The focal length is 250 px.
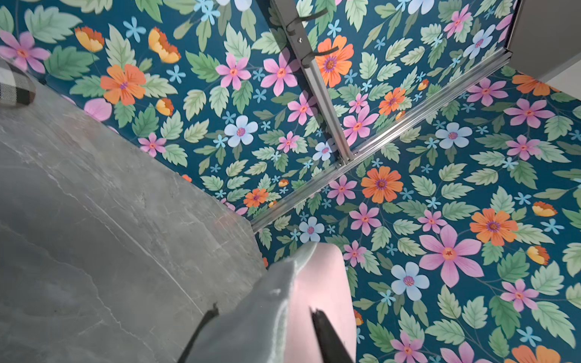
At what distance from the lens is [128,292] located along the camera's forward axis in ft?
1.035

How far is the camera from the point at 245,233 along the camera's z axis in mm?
783

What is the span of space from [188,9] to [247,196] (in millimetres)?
503

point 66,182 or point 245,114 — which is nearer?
point 66,182

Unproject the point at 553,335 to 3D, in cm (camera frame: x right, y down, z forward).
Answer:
(53.2, 29.3, 56.6)

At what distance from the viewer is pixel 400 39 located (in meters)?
0.620

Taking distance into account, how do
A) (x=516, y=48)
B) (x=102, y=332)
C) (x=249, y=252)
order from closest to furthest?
(x=102, y=332), (x=249, y=252), (x=516, y=48)

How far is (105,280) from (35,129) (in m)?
0.214

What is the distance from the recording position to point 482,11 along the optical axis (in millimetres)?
675

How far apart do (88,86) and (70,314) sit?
0.355 meters

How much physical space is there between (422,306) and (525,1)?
782mm

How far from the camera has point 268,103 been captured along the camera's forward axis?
23.53 inches

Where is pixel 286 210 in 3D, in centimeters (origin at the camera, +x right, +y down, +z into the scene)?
(-1.8, 9.8, 90.1)

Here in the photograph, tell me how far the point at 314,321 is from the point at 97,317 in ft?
0.994

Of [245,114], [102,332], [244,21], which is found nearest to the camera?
[102,332]

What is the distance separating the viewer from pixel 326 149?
2.659 ft

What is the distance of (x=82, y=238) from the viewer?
0.294 metres

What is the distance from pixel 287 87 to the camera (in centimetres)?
58.9

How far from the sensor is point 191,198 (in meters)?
0.588

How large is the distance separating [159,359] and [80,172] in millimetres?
266

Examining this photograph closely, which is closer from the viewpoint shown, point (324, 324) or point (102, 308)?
point (324, 324)

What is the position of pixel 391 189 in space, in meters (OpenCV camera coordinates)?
(0.307, 0.023, 0.816)

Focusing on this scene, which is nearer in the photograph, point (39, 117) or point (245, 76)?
point (39, 117)
